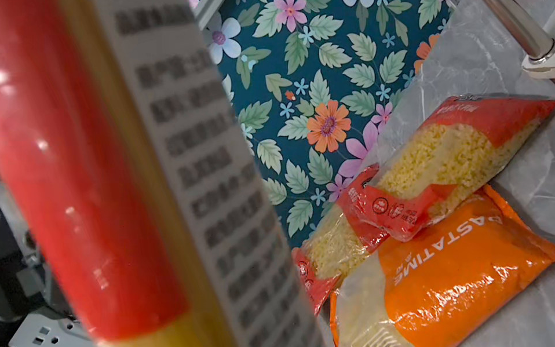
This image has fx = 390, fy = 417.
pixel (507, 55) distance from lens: 53 cm
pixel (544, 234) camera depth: 35 cm
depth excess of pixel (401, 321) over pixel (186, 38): 31 cm
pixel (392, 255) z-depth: 45 cm
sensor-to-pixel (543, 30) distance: 36 cm
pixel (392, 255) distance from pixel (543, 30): 27 cm
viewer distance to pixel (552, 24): 39 cm
